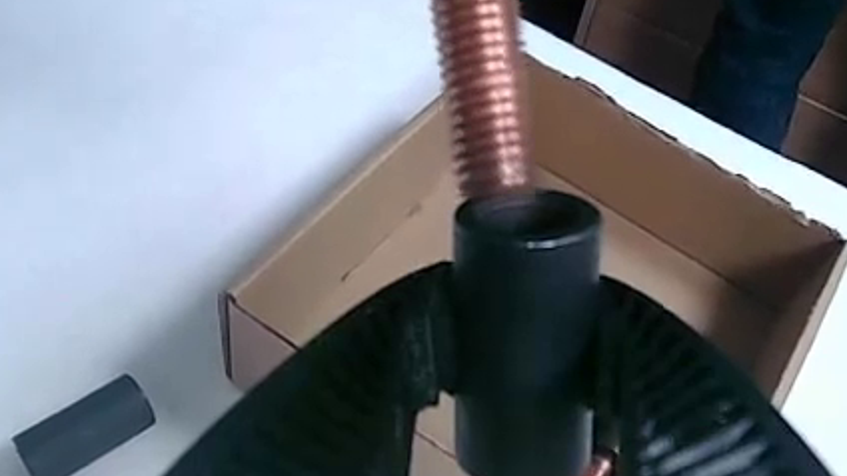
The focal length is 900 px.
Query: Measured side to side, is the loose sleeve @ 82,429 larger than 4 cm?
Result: no
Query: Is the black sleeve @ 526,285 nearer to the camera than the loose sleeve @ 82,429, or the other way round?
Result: the black sleeve
